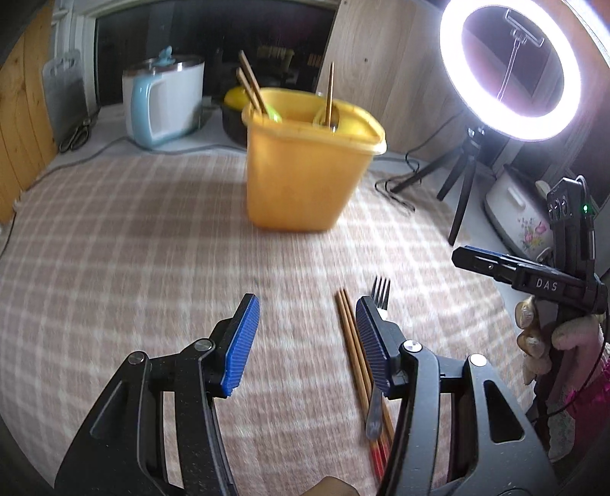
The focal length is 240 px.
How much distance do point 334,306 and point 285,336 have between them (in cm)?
6.3

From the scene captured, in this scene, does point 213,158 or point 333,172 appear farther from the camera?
point 213,158

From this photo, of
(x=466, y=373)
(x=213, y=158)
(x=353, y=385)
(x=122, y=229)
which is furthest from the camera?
(x=213, y=158)

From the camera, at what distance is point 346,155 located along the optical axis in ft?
0.666

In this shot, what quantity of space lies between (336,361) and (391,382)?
0.510 ft

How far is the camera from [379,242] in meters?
0.318

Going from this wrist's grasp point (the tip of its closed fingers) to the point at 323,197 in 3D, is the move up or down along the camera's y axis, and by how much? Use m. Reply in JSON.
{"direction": "up", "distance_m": 0.083}

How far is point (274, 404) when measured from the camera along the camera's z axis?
16.4 centimetres

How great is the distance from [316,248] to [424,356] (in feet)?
0.727

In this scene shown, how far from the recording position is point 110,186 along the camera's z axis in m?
0.259

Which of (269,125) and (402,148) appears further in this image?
(402,148)

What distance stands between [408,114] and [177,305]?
0.608m

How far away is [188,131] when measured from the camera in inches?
14.87

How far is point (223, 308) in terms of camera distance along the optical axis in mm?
209

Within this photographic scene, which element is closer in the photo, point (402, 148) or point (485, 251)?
point (485, 251)

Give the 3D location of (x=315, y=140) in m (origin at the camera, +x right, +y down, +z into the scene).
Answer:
(0.007, -0.084, 0.184)

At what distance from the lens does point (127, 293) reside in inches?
7.24

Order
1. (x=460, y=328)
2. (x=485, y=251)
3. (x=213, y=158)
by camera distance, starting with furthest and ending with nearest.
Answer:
(x=213, y=158) → (x=460, y=328) → (x=485, y=251)

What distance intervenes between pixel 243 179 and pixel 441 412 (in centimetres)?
40.5

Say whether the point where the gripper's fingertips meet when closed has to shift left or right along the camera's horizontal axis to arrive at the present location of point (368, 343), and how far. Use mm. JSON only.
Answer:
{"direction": "right", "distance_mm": 26}

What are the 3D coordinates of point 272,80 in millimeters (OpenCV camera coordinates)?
(-84, -402, 484)

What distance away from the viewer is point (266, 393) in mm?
169

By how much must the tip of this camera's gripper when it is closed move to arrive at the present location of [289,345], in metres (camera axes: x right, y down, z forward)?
(-0.015, 0.061, 0.072)

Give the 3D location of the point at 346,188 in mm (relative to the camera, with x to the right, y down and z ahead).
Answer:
(43, -57, 245)

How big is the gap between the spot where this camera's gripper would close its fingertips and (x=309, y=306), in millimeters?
107

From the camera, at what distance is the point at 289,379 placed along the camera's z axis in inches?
7.16

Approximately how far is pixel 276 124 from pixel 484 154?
101.1 cm
